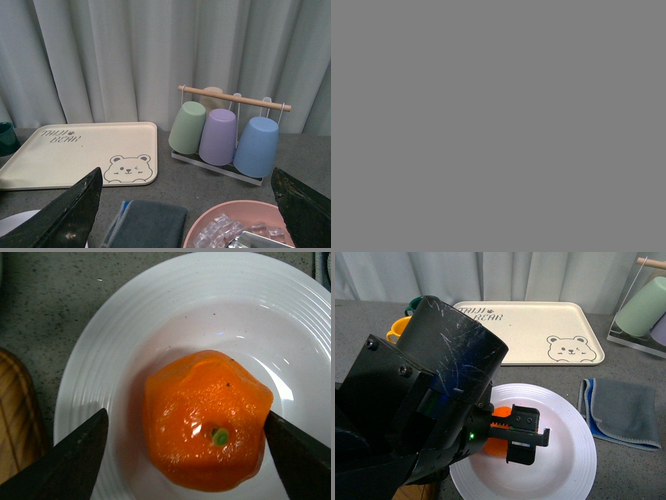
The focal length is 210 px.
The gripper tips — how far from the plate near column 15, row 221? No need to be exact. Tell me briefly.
39 centimetres.
